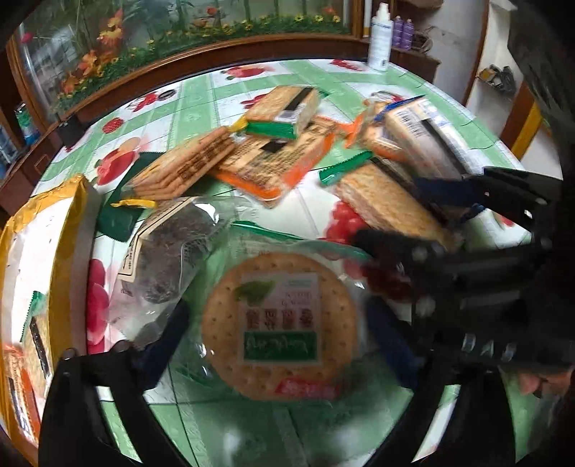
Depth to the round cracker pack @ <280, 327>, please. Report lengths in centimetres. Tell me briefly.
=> From the viewpoint of this photo, the round cracker pack @ <280, 327> is 9.2 centimetres away.
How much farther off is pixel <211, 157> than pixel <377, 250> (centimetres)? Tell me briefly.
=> The distance from the camera to pixel <211, 157> exceeds that to pixel <377, 250> by 3.8 centimetres.
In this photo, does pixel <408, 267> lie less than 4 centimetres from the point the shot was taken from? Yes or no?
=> No.
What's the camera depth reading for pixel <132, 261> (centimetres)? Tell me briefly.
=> Seen from the camera, pixel <132, 261> lies at a depth of 9.1 centimetres.
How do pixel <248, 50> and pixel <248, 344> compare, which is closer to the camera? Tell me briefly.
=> Of pixel <248, 50> and pixel <248, 344>, the shallower in depth is pixel <248, 344>.
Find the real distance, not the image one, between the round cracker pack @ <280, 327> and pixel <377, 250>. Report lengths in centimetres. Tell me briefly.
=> Between the round cracker pack @ <280, 327> and pixel <377, 250>, the distance is 5.7 centimetres.
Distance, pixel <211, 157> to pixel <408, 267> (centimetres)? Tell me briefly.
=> Pixel <408, 267> lies at a distance from pixel <211, 157> of about 12.8 centimetres.
